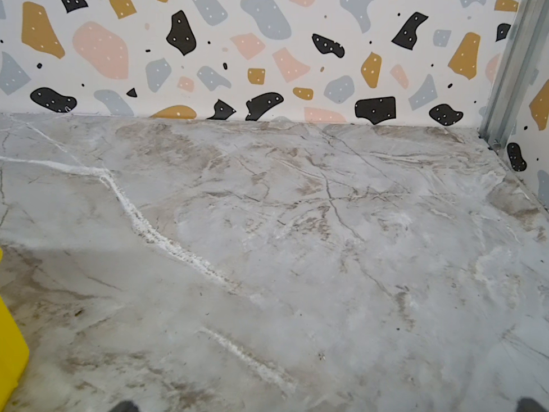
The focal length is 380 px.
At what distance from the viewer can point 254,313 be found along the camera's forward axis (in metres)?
0.248

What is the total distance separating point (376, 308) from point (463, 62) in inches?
14.11

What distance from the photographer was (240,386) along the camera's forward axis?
21.1 cm

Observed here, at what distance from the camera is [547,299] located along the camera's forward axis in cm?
24.8

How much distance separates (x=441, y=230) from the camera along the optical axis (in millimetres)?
307

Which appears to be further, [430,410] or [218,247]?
[218,247]

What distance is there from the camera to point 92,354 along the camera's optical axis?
23.0 centimetres

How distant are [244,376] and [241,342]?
21 millimetres

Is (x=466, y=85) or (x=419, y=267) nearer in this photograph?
(x=419, y=267)

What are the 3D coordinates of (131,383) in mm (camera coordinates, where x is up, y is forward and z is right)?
(-89, 216, -74)

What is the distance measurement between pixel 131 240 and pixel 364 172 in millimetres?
218

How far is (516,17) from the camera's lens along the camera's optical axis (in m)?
0.421

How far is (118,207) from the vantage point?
0.334 m

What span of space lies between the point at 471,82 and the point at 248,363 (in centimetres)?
43.8

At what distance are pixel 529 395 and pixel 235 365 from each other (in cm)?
16.8

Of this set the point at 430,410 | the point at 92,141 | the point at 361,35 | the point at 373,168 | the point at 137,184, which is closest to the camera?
the point at 430,410

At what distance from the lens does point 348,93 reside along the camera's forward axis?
1.576 feet

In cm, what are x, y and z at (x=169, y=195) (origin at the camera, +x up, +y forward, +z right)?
(0.9, 34.5, -8.7)

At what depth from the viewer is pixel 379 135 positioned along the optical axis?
43.9 cm

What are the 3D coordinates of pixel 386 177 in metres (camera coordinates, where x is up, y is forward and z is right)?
(0.026, 0.370, 0.114)

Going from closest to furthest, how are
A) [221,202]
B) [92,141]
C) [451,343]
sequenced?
[451,343] < [221,202] < [92,141]

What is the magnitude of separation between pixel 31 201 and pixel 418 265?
31.4 cm

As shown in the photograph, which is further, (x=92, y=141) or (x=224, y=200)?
(x=92, y=141)
